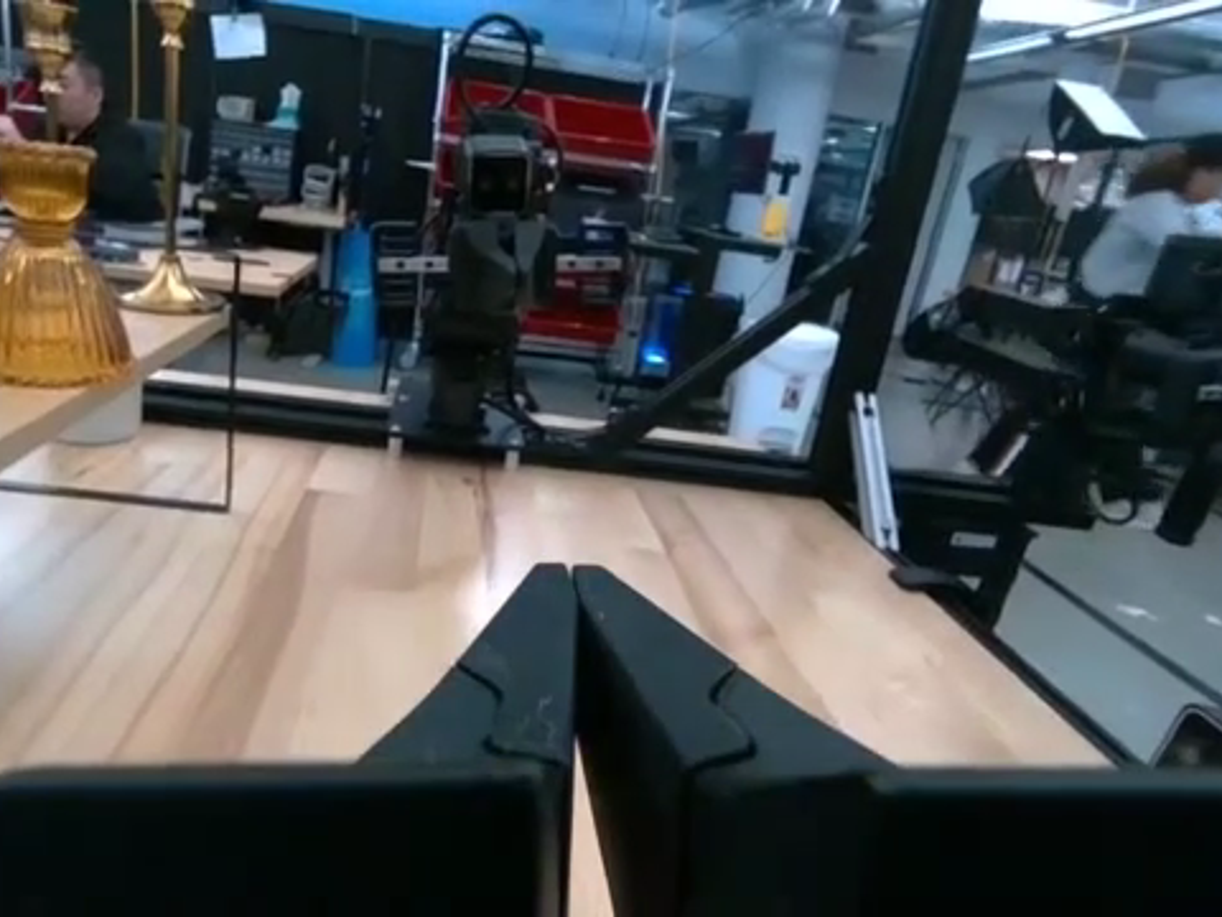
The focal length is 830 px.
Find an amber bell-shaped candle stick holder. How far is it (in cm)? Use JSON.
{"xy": [47, 340], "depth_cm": 32.9}
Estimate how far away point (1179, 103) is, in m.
3.604
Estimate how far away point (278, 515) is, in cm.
59.2
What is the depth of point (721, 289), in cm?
352.6
